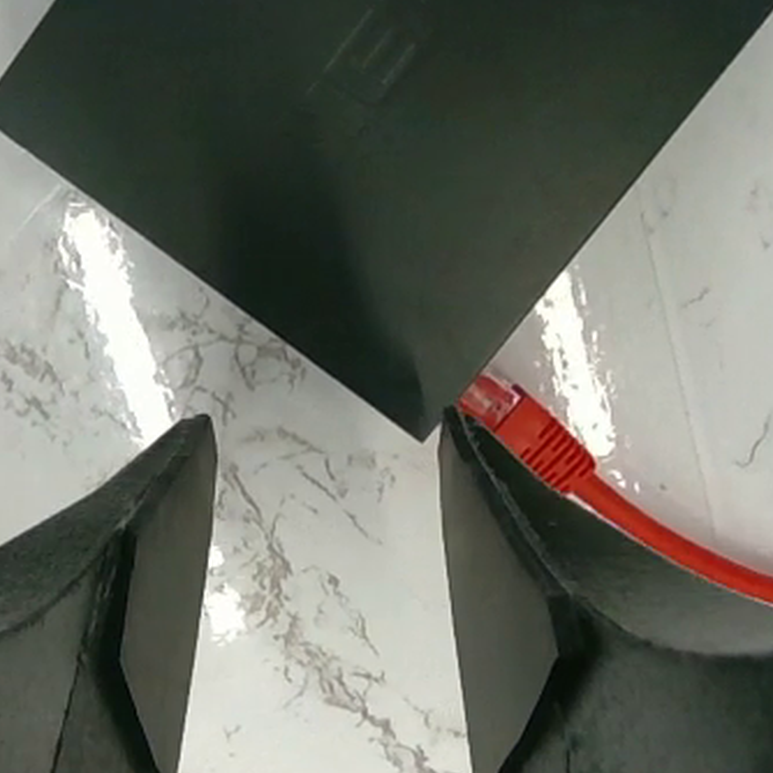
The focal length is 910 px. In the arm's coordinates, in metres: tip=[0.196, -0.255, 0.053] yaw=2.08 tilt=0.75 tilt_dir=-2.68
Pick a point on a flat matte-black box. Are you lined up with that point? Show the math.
Flat matte-black box: at (482, 47)
Where the gripper would land, going straight down: (316, 389)
Error right in the image ≈ 0.028 m
Error up in the image ≈ 0.065 m
Image right, in the arm's axes = (cos(yaw), sin(yaw)) = (cos(2.08), sin(2.08)) = (-0.487, 0.873)
Image up, in the arm's axes = (-sin(yaw), cos(yaw)) = (-0.873, -0.487)
Move = error right × image right + error up × image up = 0.028 × (-0.487, 0.873) + 0.065 × (-0.873, -0.487) = (-0.070, -0.007) m
Goal = tip + move = (0.196, -0.255) + (-0.070, -0.007) = (0.126, -0.262) m
Distance to move = √((-0.070)² + (-0.007)²) = 0.070 m
Lined up (within 0.02 m)? 0.070 ≥ 0.02, so no
